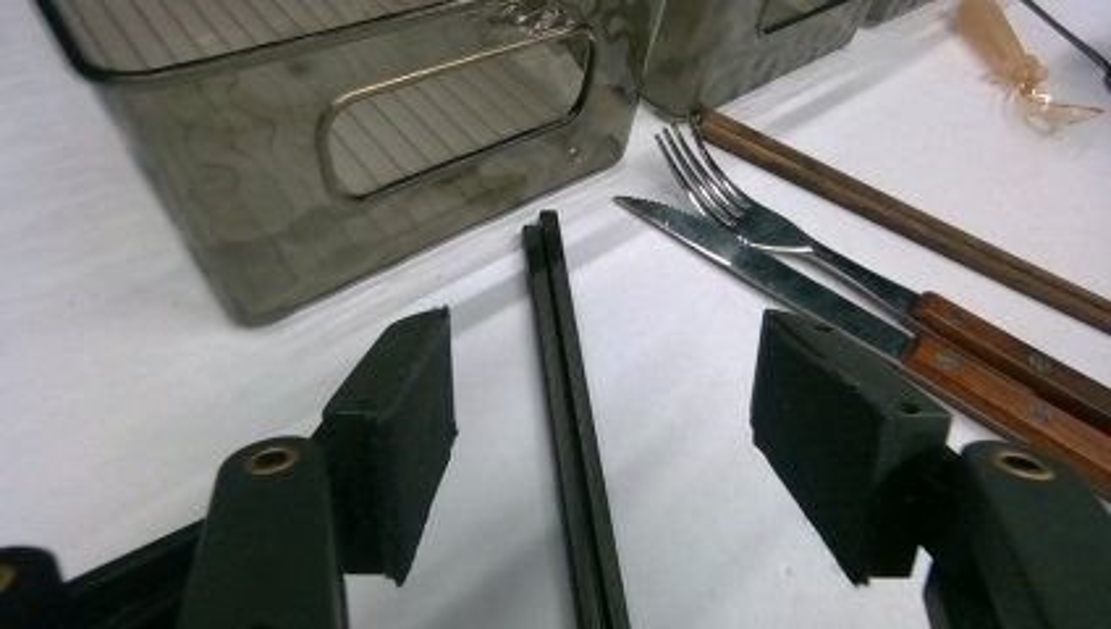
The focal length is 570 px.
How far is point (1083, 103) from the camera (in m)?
0.303
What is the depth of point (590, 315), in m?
0.176
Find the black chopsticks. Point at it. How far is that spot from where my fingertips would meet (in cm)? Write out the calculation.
Where the fingertips would meet: at (604, 351), depth ≈ 11.4 cm
Black chopsticks: at (564, 394), depth ≈ 15.7 cm
Forward = object depth - fingertip depth = 15.7 - 11.4 = 4.3 cm
Right of the fingertips ≈ -0.7 cm
Down from the fingertips ≈ 1.5 cm
Straight-line distance = √(forward² + right² + down²) = √(4.3² + (-0.7)² + 1.5²) = 4.6 cm
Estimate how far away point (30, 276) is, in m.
0.160
